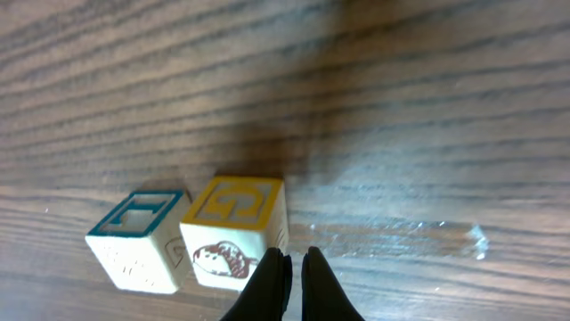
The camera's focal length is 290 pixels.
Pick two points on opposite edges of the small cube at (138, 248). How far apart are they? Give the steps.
True span ≈ 4.1 cm
Edges: (138, 192), (138, 290)
Span in pixels = 290 - 192 = 98 px
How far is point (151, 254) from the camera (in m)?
0.11
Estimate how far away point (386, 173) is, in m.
0.10
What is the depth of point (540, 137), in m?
0.09
